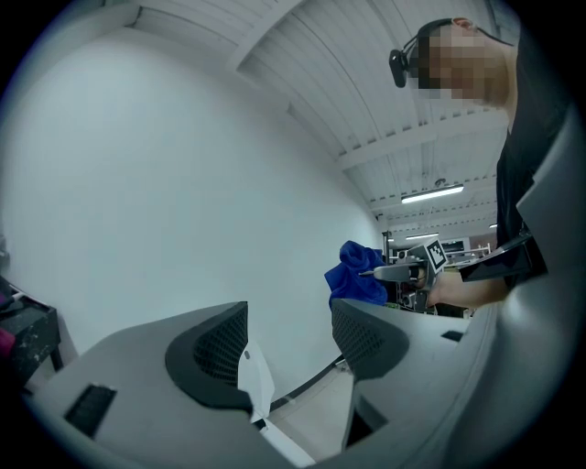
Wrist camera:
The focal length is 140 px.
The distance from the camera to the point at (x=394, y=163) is 6 ft.
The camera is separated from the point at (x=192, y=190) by 2 ft.
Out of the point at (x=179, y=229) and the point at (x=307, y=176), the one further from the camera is the point at (x=307, y=176).
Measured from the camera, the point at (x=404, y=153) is 5 ft away.
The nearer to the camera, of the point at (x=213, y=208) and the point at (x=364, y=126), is the point at (x=213, y=208).
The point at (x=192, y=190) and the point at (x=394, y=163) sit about 8 ft from each other.
